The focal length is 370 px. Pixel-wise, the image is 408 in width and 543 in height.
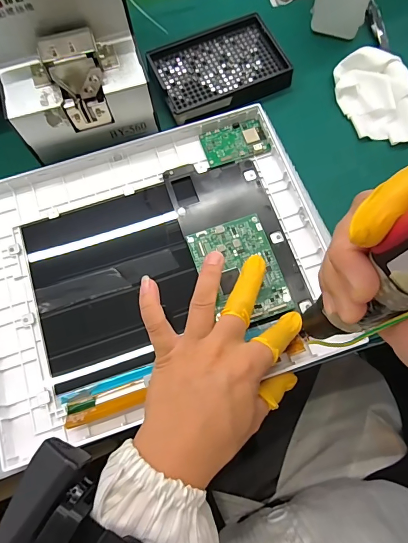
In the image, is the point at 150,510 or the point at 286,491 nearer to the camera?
the point at 150,510

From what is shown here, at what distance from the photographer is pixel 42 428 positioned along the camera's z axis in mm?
306

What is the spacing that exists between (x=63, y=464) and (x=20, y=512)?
3.5cm

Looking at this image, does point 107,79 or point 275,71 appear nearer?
point 107,79

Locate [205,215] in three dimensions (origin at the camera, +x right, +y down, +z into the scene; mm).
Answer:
(2, -53, 353)

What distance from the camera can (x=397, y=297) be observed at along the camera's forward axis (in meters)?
0.158

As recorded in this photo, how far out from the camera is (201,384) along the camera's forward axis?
24.3 cm

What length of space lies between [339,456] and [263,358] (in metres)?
0.271

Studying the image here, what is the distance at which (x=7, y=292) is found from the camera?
0.342 m

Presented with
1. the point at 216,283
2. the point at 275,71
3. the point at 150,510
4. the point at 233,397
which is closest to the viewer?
the point at 150,510

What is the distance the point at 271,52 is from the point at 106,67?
192mm

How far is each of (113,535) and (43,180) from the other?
310mm

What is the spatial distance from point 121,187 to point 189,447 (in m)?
0.247

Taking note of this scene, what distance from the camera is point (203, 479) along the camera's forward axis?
0.230 m

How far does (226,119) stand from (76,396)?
0.976ft

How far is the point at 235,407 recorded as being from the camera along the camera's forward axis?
24.3cm

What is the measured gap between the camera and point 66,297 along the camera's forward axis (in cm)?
102.1

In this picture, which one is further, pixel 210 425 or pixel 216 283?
pixel 216 283

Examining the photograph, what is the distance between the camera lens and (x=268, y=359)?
0.869ft

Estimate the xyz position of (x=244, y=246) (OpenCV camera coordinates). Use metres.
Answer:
(0.037, -0.023, 0.336)

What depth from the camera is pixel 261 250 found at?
1.094 ft

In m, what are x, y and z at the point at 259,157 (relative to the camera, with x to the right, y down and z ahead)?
(0.056, -0.114, 0.373)

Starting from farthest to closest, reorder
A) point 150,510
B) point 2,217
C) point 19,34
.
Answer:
point 2,217 → point 19,34 → point 150,510
